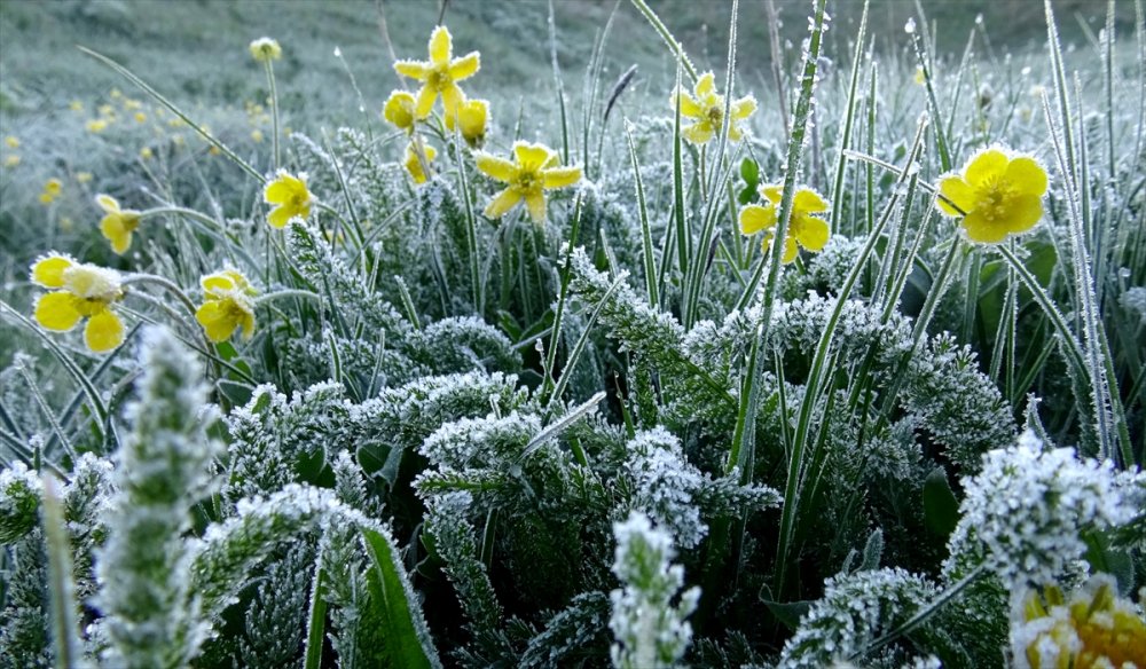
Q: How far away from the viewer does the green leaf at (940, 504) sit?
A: Roughly 22.2 cm
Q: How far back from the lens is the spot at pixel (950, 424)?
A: Roughly 22.1 cm
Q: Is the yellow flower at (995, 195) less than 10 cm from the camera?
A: No
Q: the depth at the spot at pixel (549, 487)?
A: Roughly 22.5 cm
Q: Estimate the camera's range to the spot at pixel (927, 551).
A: Roughly 23.3 cm
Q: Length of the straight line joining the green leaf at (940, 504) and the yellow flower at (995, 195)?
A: Roughly 6.7 cm
